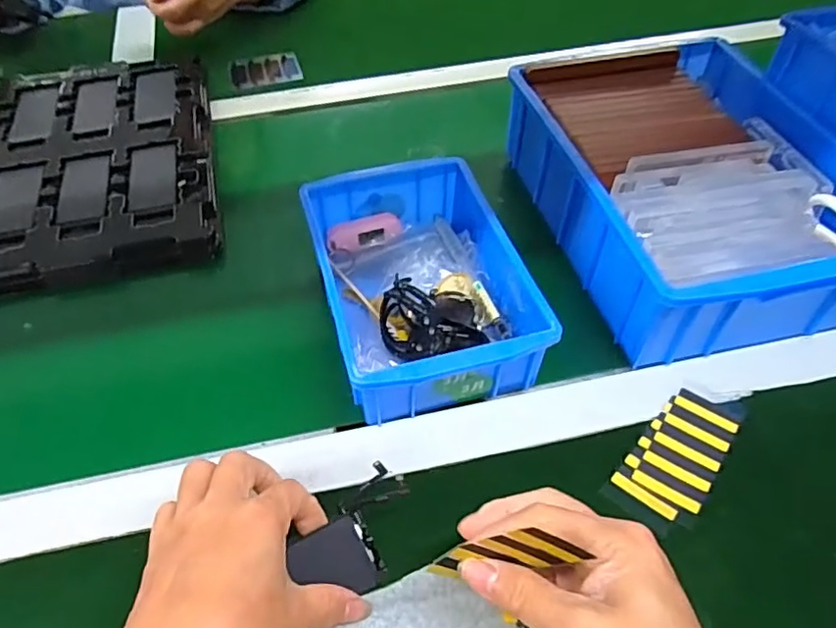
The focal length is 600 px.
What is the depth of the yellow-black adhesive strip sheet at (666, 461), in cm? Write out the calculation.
Edge pixels: (739, 399), (653, 529)
Real size ≈ 9.9 cm
Size in the image = √((739 - 653)² + (529 - 399)²) = 156 px
Depth = focal length × real size / size in the image = 600 × 9.9 / 156 = 38.1 cm
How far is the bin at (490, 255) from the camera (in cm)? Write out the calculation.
Edge pixels: (404, 163), (467, 403)
Real size ≈ 18.5 cm
Size in the image = √((467 - 404)² + (403 - 163)²) = 248 px
Depth = focal length × real size / size in the image = 600 × 18.5 / 248 = 44.8 cm
